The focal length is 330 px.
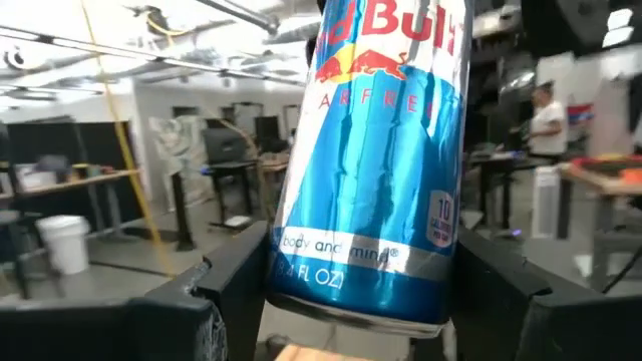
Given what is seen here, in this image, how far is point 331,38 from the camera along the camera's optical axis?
0.334ft

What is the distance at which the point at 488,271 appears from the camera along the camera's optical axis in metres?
0.076

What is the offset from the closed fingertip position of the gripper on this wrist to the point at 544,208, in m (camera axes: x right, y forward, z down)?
(1.852, 2.607, 0.188)

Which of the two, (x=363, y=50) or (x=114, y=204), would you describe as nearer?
(x=363, y=50)

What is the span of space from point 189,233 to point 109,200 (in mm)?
1345

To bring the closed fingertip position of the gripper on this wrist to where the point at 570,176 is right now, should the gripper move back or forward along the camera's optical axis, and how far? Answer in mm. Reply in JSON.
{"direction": "forward", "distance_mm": 1984}

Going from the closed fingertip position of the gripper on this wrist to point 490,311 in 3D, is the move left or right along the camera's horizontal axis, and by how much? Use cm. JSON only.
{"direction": "right", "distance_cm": 2.9}

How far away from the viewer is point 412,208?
84 millimetres

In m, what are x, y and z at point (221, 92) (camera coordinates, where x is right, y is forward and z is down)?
(-1.689, 5.341, -1.497)

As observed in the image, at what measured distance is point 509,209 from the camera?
3321mm

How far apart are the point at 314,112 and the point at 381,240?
0.042m

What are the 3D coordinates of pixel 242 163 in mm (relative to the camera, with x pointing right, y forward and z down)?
(-1075, 4294, -259)

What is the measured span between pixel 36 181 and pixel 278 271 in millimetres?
4445

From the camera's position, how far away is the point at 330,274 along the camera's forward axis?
8.0 centimetres

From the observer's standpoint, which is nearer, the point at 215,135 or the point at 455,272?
the point at 455,272

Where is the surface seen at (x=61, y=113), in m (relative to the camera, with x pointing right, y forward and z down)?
(-3.721, 4.561, -0.991)

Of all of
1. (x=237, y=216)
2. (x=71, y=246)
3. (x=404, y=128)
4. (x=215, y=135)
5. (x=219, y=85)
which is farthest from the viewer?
(x=219, y=85)

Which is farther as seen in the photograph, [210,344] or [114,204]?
[114,204]

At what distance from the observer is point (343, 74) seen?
0.095 metres

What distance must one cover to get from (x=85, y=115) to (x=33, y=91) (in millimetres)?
679

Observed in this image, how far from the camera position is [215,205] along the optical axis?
18.026 ft

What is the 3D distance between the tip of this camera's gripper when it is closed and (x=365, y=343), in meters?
2.280

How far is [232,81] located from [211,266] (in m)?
5.756

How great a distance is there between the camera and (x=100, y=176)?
3900 mm

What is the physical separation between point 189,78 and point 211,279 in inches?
229.01

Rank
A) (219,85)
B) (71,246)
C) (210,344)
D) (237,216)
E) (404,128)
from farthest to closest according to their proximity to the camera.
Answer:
(219,85) > (237,216) > (71,246) > (404,128) > (210,344)

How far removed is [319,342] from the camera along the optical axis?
2.173 meters
